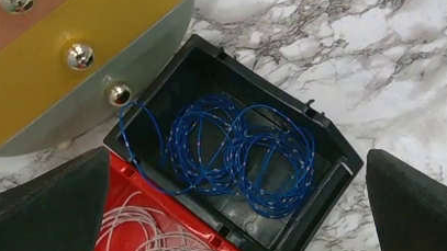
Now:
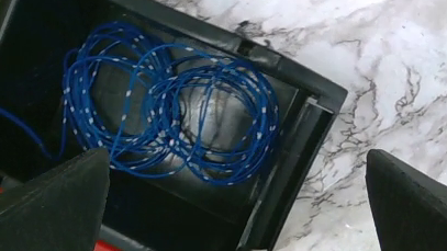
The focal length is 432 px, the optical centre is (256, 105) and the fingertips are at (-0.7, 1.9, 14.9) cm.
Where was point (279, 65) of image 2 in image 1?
[328, 128]
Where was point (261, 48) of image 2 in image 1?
[320, 116]
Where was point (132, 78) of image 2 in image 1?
[221, 131]
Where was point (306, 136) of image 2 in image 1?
[332, 188]
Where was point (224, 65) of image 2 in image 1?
[285, 133]
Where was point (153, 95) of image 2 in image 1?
[233, 144]
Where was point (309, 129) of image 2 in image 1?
[334, 183]
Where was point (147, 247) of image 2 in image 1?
[223, 223]
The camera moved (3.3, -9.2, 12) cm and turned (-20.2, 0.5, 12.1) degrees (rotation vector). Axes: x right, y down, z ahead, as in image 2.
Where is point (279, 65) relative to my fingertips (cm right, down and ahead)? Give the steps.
In image 1: (328, 128)
Lens distortion: small
Corrected for the turn = (328, 128) rotated by (20.2, -0.5, -12.1) degrees = (314, -44)
Shift in y = -44 - 65 = -109 px
Pixels from centre = -44 - 105 = -149 px
Depth = (focal length * move down - pixels from centre * move ahead) / shift = (432 * (-9.2) - (-149) * 12) / (-109) = (-3974.4 - (-1788)) / (-109) = -2186.4 / (-109) = 20.1 cm
Right of the camera = (x - centre x) * depth / focal length = (279 - 256) * 20.1 / 432 = 1.1 cm
Down from the camera = (y - centre y) * depth / focal length = (65 - 105) * 20.1 / 432 = -1.9 cm
From the fingertips = (right, down, depth) - fingertips = (1.1, -1.9, 20.1) - (-0.7, 1.9, 14.9) = (1.8, -3.8, 5.2) cm
Between the fingers? no
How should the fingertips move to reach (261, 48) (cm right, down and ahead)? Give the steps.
In image 1: (320, 116)
Lens distortion: small
Corrected for the turn = (320, 116) rotated by (20.2, -0.5, -12.1) degrees = (304, -55)
Shift in y = -55 - 48 = -103 px
Pixels from centre = -55 - 105 = -160 px
Depth = (focal length * move down - pixels from centre * move ahead) / shift = (432 * (-9.2) - (-160) * 12) / (-103) = (-3974.4 - (-1920)) / (-103) = -2054.4 / (-103) = 19.9 cm
Right of the camera = (x - centre x) * depth / focal length = (261 - 256) * 19.9 / 432 = 0.2 cm
Down from the camera = (y - centre y) * depth / focal length = (48 - 105) * 19.9 / 432 = -2.6 cm
From the fingertips = (right, down, depth) - fingertips = (0.2, -2.6, 19.9) - (-0.7, 1.9, 14.9) = (0.9, -4.5, 5.0) cm
Between the fingers? no
